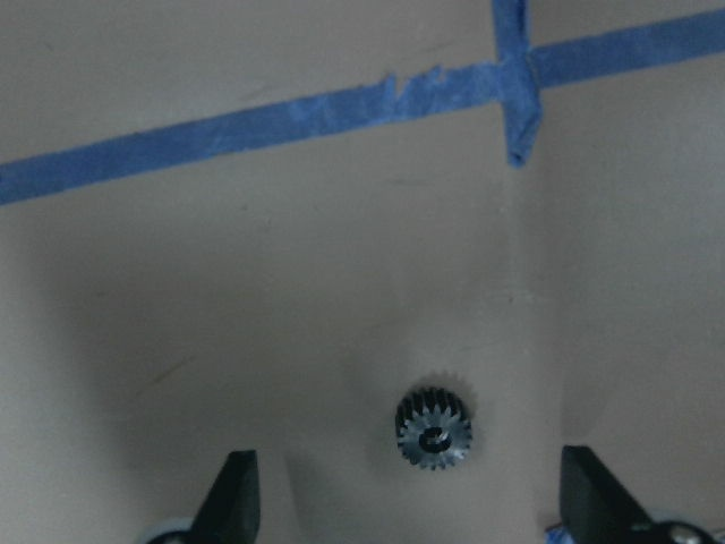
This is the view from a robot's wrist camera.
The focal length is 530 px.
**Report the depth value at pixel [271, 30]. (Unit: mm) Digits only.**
127

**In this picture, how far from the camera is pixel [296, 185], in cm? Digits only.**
13.8

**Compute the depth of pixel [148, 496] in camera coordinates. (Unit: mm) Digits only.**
168

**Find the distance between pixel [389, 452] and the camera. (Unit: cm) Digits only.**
16.3

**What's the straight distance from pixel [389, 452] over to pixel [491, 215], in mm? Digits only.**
79

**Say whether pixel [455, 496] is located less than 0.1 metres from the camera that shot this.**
no

